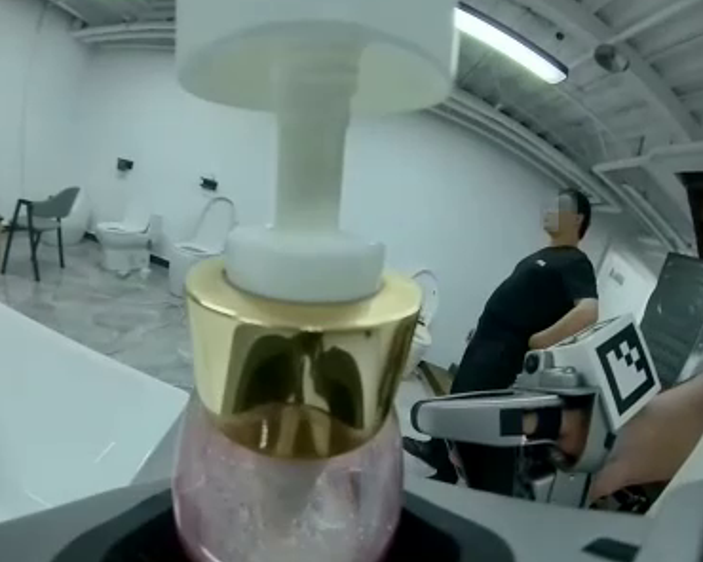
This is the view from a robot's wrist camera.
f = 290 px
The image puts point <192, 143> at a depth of 8.8 ft.
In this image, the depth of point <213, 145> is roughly 8.9 ft.
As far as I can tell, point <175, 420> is 1.4 ft from the camera.
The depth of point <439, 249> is 10.1 ft.
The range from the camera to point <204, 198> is 9.1 ft.
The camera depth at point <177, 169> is 8.9 ft.
